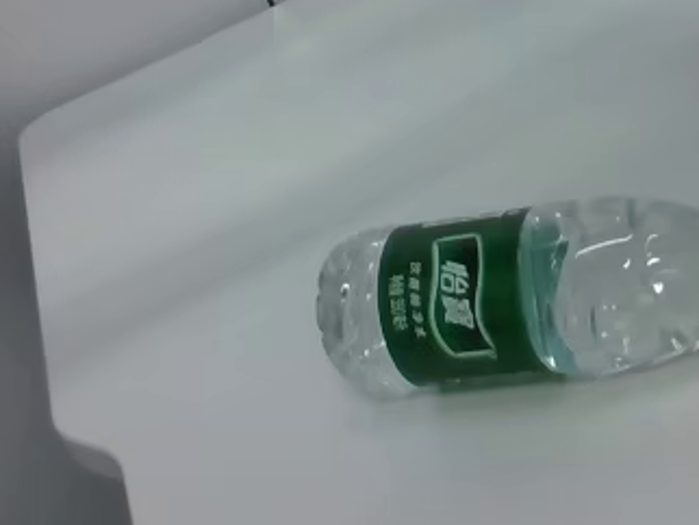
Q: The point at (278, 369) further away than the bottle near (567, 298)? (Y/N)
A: Y
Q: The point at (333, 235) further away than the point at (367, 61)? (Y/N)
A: N
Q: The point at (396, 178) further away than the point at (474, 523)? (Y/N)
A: Y
